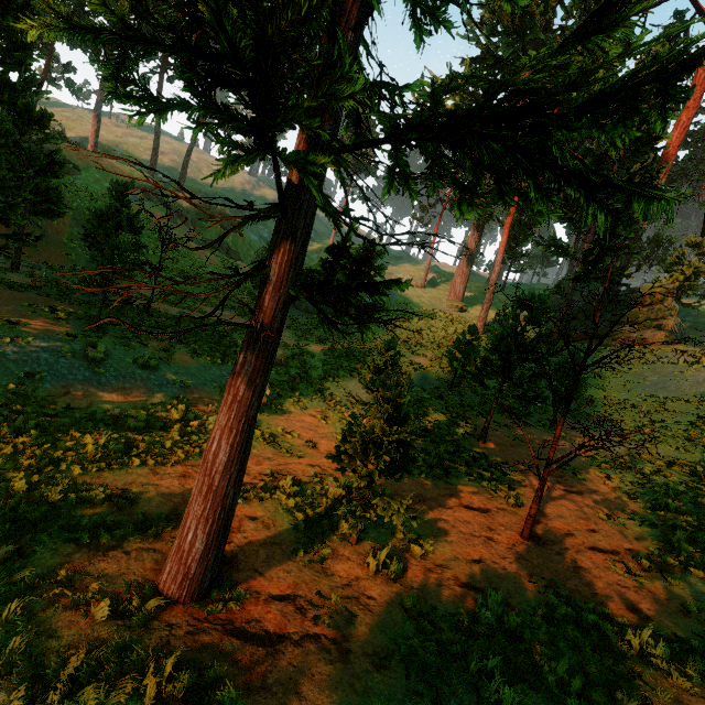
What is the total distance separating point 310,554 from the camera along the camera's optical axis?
665 centimetres

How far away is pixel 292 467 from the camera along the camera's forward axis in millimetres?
9797

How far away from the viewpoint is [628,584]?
7.54m

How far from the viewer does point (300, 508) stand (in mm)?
7887

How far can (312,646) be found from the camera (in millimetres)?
4684

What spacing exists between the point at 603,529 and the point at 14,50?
33.2 metres

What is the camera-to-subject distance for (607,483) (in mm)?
12156

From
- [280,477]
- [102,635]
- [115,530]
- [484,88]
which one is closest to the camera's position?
[484,88]

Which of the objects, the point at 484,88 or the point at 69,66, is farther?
the point at 69,66

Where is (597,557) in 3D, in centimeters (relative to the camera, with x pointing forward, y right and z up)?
(830, 577, -484)

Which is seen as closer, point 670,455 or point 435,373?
point 670,455

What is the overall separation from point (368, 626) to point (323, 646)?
87 cm

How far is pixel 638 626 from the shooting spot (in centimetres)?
637

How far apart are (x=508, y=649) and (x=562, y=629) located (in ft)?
4.63

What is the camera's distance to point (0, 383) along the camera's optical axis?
9594 millimetres

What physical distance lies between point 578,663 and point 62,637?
6.77m

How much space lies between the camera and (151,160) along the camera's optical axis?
50.2 m

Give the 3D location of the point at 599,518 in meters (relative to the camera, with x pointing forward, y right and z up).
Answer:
(10.08, 7.07, -4.74)

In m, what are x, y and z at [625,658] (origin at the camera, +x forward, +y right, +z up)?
(5.48, 4.24, -4.76)

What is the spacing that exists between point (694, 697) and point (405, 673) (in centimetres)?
406

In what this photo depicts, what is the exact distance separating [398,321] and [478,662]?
26440 millimetres

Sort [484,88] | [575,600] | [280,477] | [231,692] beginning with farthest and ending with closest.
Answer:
[280,477]
[575,600]
[231,692]
[484,88]

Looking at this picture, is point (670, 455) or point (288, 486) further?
point (670, 455)
